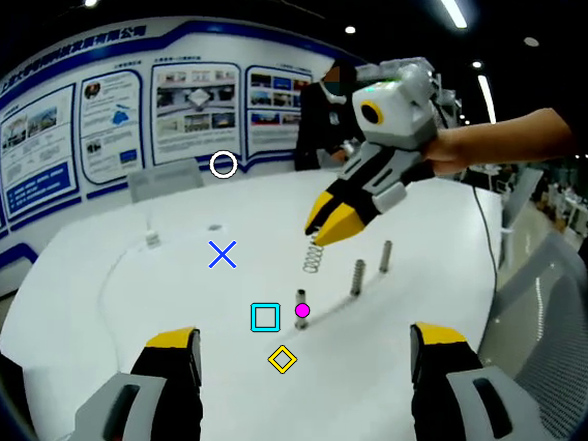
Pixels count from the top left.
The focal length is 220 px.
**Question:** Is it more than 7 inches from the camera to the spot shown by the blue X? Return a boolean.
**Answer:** True

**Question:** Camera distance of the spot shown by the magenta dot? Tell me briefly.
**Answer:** Roughly 9.6 inches.

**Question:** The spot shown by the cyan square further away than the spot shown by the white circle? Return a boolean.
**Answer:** False

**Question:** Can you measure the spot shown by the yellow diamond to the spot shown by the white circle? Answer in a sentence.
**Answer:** My estimate is 89.9 inches.

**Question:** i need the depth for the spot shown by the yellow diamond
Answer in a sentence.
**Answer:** That's 8.3 inches.

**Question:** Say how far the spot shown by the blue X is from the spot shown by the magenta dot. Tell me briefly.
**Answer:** Around 9.8 inches, point to point.

